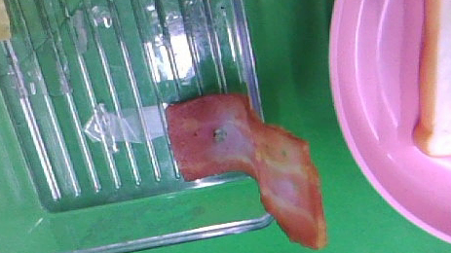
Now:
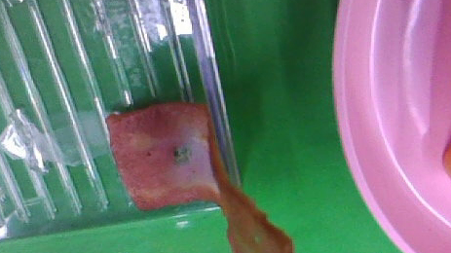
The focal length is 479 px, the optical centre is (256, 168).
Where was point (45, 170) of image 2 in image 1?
[116, 150]
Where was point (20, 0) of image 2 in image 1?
[109, 25]
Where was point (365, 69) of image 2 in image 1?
[351, 66]
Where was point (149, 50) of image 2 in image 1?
[198, 59]
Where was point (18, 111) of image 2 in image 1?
[100, 105]
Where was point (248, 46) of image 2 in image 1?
[268, 54]
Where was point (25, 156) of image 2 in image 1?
[103, 139]
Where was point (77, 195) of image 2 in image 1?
[138, 170]
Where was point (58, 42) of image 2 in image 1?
[133, 54]
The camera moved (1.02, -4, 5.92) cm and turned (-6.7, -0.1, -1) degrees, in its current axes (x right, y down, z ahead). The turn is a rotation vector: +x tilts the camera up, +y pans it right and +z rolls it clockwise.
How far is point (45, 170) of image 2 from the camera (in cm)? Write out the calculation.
Same point in image 1: (116, 150)
Lens distortion: small
Corrected for the turn = (116, 150) rotated by (6.7, 0.1, 1) degrees = (116, 91)
Shift in y = 91 - 170 = -79 px
Pixels from centre = 91 - 168 = -77 px
Depth = (focal length * move down - pixels from centre * move ahead) / shift = (479 * (-4) - (-77) * 5.92) / (-79) = (-1916 - (-455.84)) / (-79) = -1460.16 / (-79) = 18.5 cm
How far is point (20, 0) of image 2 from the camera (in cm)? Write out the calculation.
Same point in image 1: (109, 25)
Lens distortion: small
Corrected for the turn = (109, 25) rotated by (6.7, 0.1, 1) degrees = (107, -41)
Shift in x = 107 - 20 = 87 px
Pixels from centre = 107 - 256 = -149 px
Depth = (focal length * move right - pixels from centre * move ahead) / shift = (479 * 1.02 - (-149) * 5.92) / 87 = (488.58 - (-882.08)) / 87 = 1370.66 / 87 = 15.8 cm
